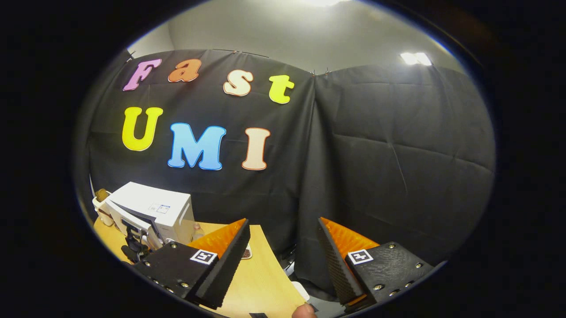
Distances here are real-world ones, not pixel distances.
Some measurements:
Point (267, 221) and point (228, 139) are 66.9 cm apart.
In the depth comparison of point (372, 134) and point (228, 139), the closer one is point (372, 134).
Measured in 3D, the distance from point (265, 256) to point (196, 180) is 59.4 cm.
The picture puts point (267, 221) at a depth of 97.8 cm.
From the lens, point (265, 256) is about 58.8 cm away.
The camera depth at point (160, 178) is 63.9 cm.
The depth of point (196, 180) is 73.8 cm.
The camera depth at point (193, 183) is 73.5 cm.
